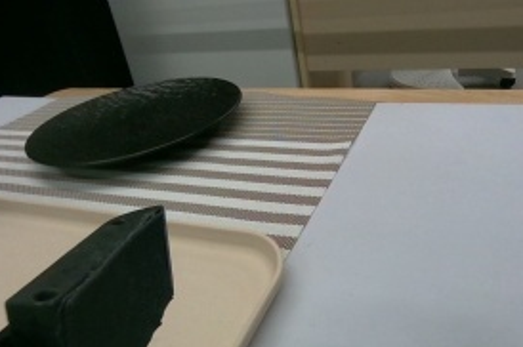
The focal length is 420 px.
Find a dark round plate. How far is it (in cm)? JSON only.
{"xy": [138, 121], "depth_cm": 43.7}
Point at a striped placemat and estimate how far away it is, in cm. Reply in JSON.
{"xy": [247, 180], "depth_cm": 32.0}
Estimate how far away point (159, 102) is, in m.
0.469
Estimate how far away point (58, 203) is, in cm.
32.6
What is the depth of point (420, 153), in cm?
32.1
